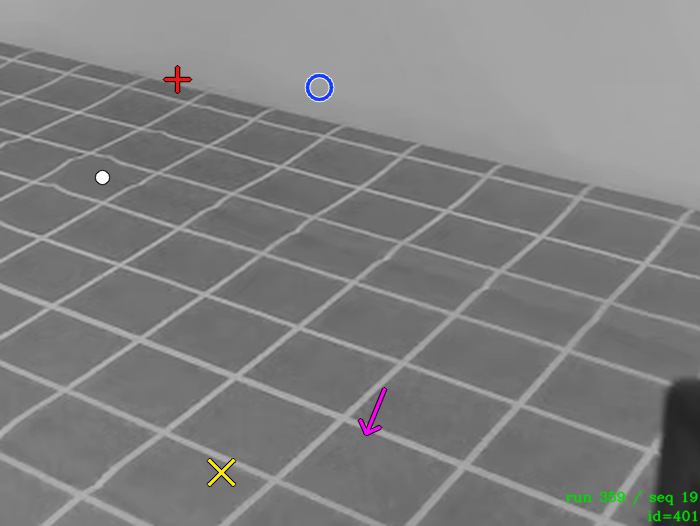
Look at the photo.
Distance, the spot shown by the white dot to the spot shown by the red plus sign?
about 13.2 cm

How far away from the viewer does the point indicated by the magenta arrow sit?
about 42.4 cm

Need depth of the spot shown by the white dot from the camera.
about 61.1 cm

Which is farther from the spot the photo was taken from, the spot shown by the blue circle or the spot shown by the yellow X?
the spot shown by the blue circle

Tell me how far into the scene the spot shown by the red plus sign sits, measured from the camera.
about 72.2 cm

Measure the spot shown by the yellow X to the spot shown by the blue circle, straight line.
about 30.9 cm

